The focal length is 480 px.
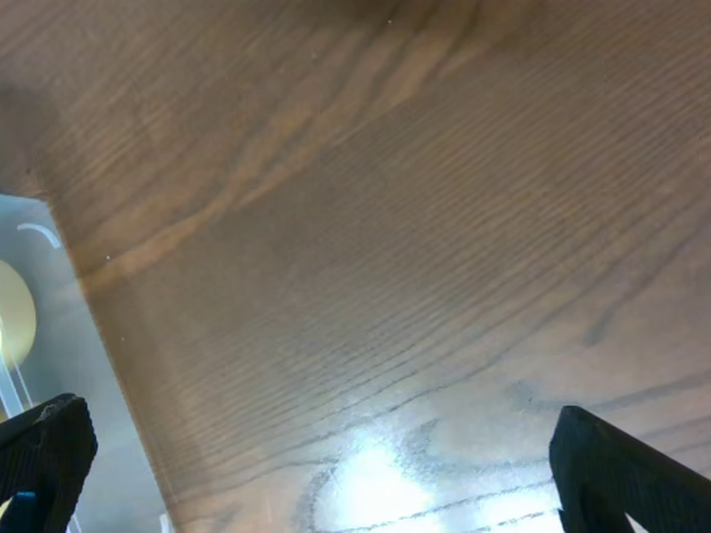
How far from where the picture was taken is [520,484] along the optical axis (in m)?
0.305

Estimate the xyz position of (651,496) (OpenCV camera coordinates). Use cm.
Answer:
(4.1, 3.2, 7.0)

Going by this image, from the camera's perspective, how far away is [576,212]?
0.284 meters

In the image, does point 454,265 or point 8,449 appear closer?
point 8,449

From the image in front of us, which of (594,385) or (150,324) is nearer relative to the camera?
(594,385)

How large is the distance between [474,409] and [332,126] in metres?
0.197

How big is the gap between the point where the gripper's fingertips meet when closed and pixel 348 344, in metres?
0.220

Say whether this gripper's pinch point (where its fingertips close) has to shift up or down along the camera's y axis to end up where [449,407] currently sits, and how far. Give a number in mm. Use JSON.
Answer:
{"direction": "down", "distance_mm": 54}

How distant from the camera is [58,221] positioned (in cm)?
34.1

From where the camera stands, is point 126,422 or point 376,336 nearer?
point 376,336

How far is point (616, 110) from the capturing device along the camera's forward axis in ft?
0.903

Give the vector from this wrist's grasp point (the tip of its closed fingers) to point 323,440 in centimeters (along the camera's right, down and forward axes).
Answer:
(-1.4, 8.3, 22.9)

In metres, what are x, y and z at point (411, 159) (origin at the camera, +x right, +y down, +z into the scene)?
(0.033, -0.065, 0.296)

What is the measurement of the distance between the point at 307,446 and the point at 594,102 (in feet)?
0.901

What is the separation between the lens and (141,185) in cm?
32.7

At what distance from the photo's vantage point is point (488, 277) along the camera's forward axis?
0.970ft

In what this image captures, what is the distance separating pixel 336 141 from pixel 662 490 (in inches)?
10.37

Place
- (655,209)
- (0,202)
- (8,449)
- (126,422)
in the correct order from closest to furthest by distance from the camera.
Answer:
(8,449), (655,209), (0,202), (126,422)

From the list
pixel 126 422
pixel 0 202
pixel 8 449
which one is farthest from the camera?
pixel 126 422

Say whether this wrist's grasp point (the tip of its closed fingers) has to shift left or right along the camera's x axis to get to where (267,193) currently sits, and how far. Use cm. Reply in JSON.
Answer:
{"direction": "left", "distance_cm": 5.0}

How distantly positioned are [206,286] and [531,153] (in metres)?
0.223

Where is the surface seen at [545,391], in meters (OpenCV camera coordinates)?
(0.113, 0.075, 0.297)

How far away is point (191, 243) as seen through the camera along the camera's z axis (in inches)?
12.80

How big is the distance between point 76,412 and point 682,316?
0.303 meters

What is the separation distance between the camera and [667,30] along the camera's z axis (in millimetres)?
268

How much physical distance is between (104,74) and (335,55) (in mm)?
167

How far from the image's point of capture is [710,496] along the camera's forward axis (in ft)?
0.212
